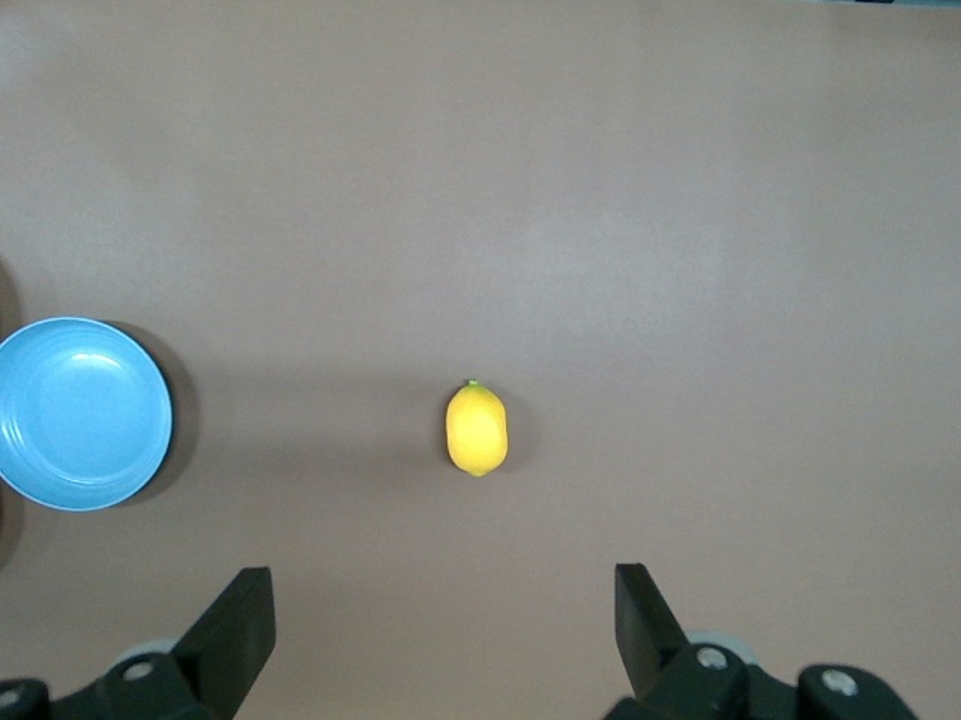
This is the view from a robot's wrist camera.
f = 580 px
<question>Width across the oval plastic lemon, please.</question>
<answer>2.3 inches.</answer>
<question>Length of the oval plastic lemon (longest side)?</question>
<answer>3.6 inches.</answer>
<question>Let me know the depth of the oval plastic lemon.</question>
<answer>21.5 inches.</answer>
